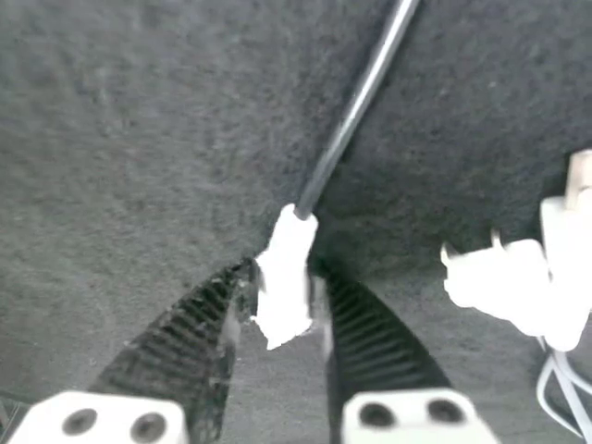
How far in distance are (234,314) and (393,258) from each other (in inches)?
1.90

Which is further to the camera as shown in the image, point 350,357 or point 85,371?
point 85,371

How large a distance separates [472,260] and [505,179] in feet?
0.084

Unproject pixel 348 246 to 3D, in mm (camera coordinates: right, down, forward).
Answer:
(17, 9, 120)

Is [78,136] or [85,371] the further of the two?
[85,371]

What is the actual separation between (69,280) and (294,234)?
0.088 m

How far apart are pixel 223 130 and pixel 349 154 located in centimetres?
3.0

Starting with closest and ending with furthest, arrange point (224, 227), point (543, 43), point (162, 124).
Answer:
point (543, 43) < point (162, 124) < point (224, 227)

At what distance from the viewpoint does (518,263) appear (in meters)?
0.109

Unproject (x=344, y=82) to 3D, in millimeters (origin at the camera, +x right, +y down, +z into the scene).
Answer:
(11, -27, 85)

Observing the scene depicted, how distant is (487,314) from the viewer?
0.449 feet

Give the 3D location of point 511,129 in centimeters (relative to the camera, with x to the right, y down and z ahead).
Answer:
(4.6, -1.8, 8.9)

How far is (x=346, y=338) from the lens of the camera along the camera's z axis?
0.318 feet

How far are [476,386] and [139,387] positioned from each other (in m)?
0.144

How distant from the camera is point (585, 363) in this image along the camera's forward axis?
151 mm

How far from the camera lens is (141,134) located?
3.93 inches

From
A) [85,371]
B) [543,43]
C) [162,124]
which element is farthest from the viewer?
[85,371]

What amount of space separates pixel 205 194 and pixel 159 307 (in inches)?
2.49

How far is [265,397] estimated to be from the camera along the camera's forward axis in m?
0.200

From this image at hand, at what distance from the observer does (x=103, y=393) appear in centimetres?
8.0

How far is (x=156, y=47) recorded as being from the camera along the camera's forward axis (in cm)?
8.4

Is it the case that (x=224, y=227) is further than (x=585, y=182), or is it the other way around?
(x=224, y=227)

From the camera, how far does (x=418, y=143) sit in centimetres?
9.4
